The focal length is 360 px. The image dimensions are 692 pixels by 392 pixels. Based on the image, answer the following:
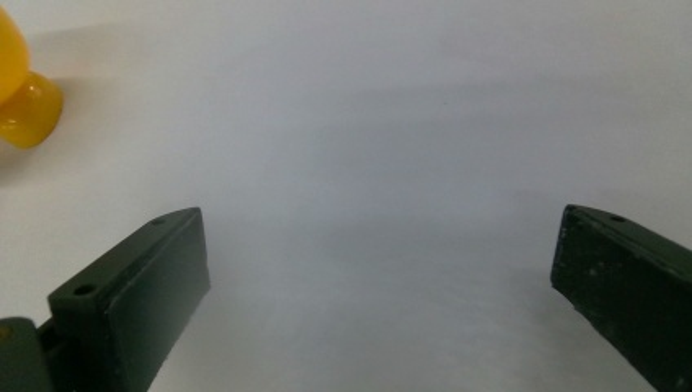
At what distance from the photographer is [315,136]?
0.16 m

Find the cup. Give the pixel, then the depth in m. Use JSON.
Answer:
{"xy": [23, 102], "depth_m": 0.186}

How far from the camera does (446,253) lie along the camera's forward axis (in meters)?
0.12

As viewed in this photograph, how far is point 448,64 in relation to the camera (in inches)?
6.35

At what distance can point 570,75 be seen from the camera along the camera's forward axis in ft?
0.48

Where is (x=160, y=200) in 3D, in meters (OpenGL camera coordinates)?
(-0.084, -0.002, -0.161)

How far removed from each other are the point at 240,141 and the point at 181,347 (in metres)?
0.09

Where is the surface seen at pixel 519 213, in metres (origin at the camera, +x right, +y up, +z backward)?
(0.062, -0.006, -0.125)

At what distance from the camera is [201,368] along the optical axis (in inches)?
4.88

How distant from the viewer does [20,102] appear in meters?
0.18

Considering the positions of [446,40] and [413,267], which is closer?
[413,267]

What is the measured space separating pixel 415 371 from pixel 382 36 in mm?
151

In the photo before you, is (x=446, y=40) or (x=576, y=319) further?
(x=446, y=40)

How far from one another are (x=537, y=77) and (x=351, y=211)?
0.10 m

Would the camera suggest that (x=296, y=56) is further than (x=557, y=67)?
Yes

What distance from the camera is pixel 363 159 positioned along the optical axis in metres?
0.15

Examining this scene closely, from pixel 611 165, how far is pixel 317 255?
11.1cm

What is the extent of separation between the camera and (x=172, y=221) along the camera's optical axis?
0.09 m
